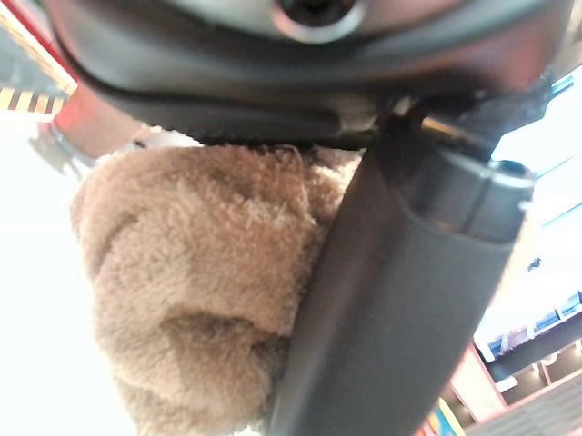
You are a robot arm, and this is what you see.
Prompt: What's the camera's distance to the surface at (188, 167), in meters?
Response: 0.067 m

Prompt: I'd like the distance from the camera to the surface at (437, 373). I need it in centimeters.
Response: 6.4 cm

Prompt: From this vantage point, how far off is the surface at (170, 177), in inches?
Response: 2.6 in

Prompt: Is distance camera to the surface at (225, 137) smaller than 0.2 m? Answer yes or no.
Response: Yes

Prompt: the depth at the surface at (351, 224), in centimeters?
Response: 6.5 cm

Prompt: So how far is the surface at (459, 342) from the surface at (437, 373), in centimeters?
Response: 0.9 cm

